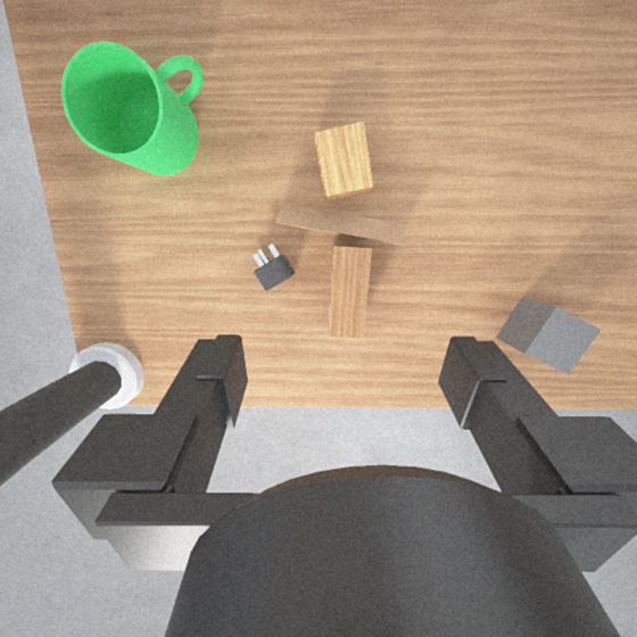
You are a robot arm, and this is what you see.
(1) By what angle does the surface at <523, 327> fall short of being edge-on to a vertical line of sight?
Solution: 0°
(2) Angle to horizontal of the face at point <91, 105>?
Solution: 90°
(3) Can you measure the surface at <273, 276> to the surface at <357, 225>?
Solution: 11 cm
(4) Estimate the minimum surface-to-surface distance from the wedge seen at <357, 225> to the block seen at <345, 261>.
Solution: 1 cm
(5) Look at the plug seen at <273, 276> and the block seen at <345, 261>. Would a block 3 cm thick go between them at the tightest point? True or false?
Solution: true
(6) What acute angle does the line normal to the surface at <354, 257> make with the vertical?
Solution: 0°
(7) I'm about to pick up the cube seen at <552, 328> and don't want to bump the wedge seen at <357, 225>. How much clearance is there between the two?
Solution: 17 cm
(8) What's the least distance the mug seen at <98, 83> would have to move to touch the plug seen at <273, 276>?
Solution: 13 cm
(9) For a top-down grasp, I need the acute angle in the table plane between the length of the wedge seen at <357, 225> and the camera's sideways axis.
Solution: 10°
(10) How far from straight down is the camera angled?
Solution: 14°
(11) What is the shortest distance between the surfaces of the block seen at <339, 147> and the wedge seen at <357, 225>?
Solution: 1 cm
